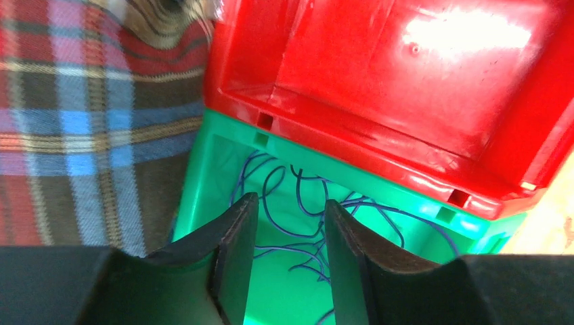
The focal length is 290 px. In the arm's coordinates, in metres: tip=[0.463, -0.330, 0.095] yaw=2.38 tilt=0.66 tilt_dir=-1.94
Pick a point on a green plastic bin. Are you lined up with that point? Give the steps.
Green plastic bin: at (290, 300)
Where the gripper would land if lowered straight down: (319, 167)
Error right in the picture ≈ -0.006 m
Error up in the picture ≈ -0.080 m
Picture right, in the arm's axes = (cos(yaw), sin(yaw)) = (cos(2.38), sin(2.38)) = (-0.724, 0.690)
Picture up, in the arm's axes = (-sin(yaw), cos(yaw)) = (-0.690, -0.724)
Move = error right * picture right + error up * picture up = -0.006 * (-0.724, 0.690) + (-0.080) * (-0.690, -0.724) = (0.060, 0.054) m
Target = tip + move = (0.463, -0.330) + (0.060, 0.054) = (0.523, -0.276) m
Length of the move = sqrt(0.060^2 + 0.054^2) = 0.081 m
Lined up (within 0.02 m)? 0.081 >= 0.02, so no
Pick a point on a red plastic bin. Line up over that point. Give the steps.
Red plastic bin: at (419, 87)
Where the gripper would land if lowered straight down: (319, 167)
Error right in the picture ≈ 0.061 m
Error up in the picture ≈ 0.058 m
Picture right, in the arm's axes = (cos(yaw), sin(yaw)) = (cos(2.38), sin(2.38)) = (-0.724, 0.690)
Picture up, in the arm's axes = (-sin(yaw), cos(yaw)) = (-0.690, -0.724)
Move = error right * picture right + error up * picture up = 0.061 * (-0.724, 0.690) + 0.058 * (-0.690, -0.724) = (-0.084, 0.000) m
Target = tip + move = (0.463, -0.330) + (-0.084, 0.000) = (0.379, -0.330) m
Length of the move = sqrt((-0.084)^2 + 0.000^2) = 0.084 m
Lined up to begin with (within 0.02 m)? 0.084 >= 0.02, so no
